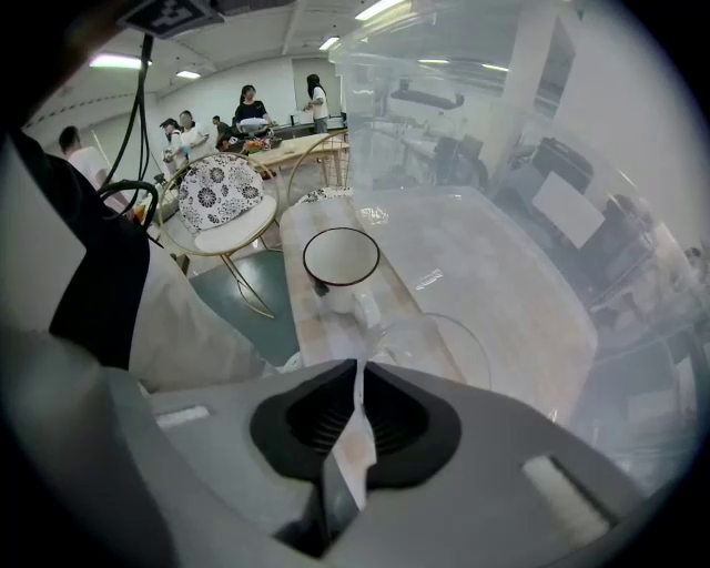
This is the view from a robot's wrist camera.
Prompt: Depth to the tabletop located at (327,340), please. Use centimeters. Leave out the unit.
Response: 20.8

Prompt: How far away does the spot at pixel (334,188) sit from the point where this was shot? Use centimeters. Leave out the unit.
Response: 71.9

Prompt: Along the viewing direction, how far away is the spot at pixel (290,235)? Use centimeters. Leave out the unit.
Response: 31.2

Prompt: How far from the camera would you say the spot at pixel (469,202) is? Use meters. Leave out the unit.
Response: 0.428

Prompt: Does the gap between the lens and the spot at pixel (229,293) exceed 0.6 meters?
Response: Yes

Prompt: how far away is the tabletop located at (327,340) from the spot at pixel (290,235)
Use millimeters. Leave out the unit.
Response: 218

